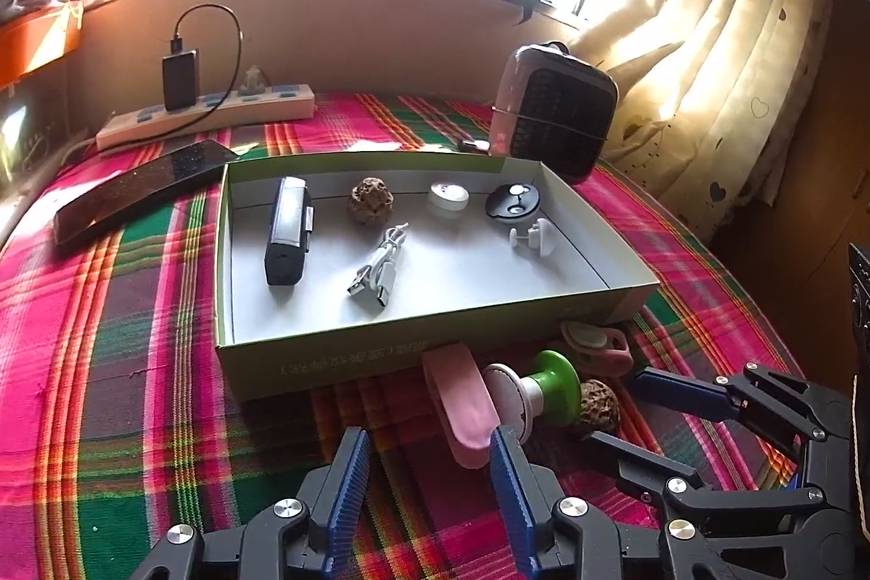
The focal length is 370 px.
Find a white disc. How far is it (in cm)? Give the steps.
Pixel: (448, 197)
Endpoints: (430, 194), (468, 200)
Size in the image = sqrt((468 - 430)**2 + (200 - 194)**2) = 38 px
Physical size ~ 2.5 cm
Distance = focal length * physical size / size in the image = 370 * 2.5 / 38 = 24.3 cm
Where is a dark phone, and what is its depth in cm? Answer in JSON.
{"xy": [139, 191], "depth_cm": 19.2}
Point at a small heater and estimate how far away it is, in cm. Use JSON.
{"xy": [555, 106], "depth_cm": 26.9}
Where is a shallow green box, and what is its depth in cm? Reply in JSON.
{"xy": [332, 357], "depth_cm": 13.2}
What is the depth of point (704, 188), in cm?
65.5
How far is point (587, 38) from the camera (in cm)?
39.5
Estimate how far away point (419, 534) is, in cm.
12.0
